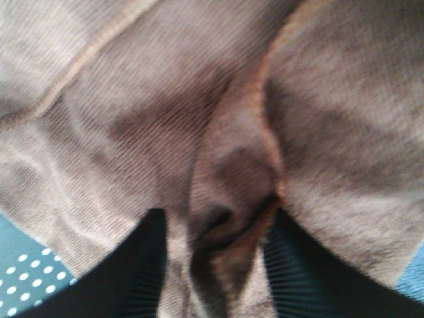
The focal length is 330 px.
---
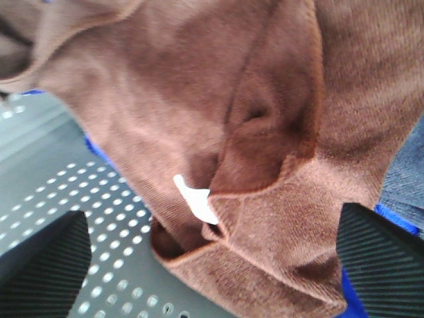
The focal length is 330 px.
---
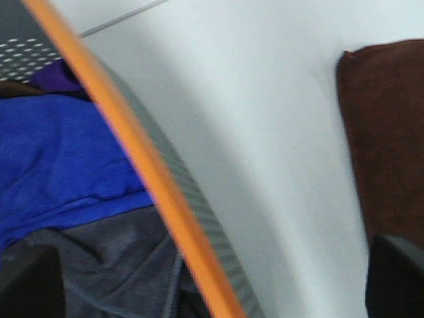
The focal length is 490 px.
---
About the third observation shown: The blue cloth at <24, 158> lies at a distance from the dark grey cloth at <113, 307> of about 0.154 metres.
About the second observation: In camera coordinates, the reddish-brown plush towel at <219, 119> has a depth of 0.166 metres.
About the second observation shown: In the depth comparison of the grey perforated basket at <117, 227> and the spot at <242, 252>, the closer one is the spot at <242, 252>.
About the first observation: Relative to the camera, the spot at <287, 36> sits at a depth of 0.091 metres.
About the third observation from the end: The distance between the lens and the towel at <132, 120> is 0.121 metres.
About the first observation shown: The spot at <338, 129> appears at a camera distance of 0.100 metres.
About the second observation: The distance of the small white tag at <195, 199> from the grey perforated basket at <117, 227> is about 0.088 metres.
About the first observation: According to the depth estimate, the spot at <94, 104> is 0.125 metres from the camera.
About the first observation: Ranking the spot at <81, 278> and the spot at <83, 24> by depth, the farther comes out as the spot at <83, 24>.
